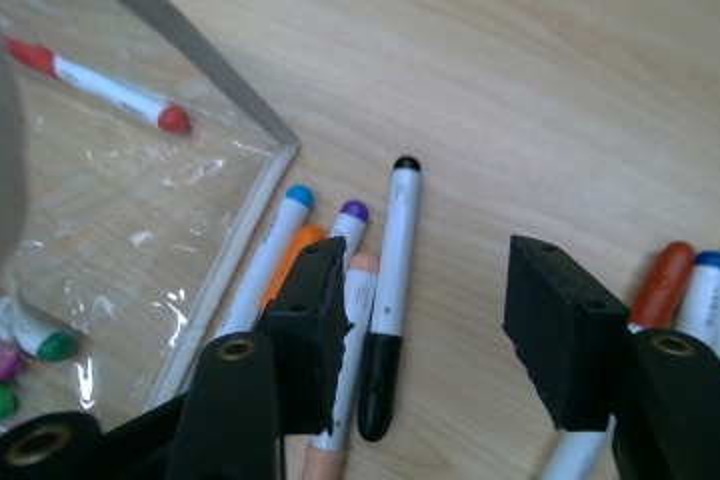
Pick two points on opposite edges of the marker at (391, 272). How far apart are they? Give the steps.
Physical size ≈ 13.4 cm
Endpoints: (370, 441), (407, 157)
Size in pixels = sqrt((407 - 370)^2 + (441 - 157)^2) = 286 px
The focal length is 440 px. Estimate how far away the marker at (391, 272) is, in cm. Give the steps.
Depth = focal length * physical size / size in pixels = 440 * 13.4 / 286 = 20.6 cm
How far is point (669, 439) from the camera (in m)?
0.05
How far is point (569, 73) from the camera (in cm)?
23.8
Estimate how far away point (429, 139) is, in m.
0.23
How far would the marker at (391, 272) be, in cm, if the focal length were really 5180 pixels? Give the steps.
Depth = focal length * physical size / size in pixels = 5180 * 13.4 / 286 = 242.7 cm
